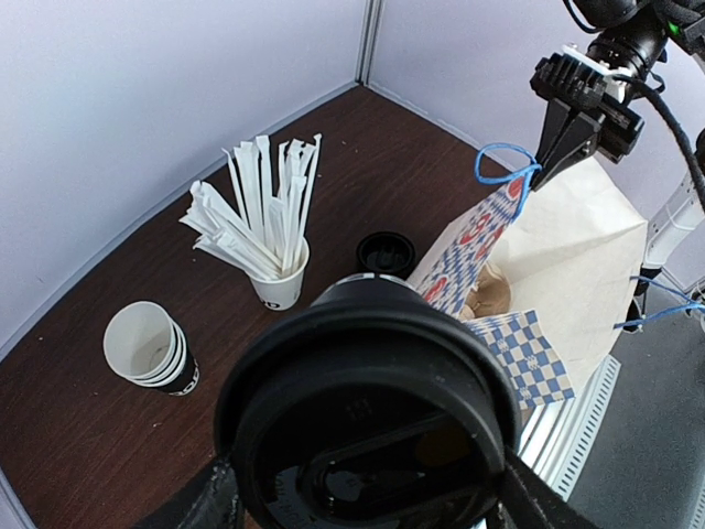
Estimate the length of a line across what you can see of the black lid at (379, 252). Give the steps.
Physical size ≈ 9.0 cm
Edges: (357, 248), (414, 258)
Apparent size = √((414 − 357)² + (258 − 248)²) = 58 px
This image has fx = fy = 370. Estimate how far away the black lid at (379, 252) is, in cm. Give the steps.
Distance from the camera = focal length × physical size ÷ apparent size = 370 × 9.0 ÷ 58 = 57.4 cm
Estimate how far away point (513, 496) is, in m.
0.066
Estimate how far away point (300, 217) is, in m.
0.459
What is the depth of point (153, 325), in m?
0.383
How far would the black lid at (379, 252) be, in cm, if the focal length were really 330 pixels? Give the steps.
Distance from the camera = focal length × physical size ÷ apparent size = 330 × 9.0 ÷ 58 = 51.2 cm
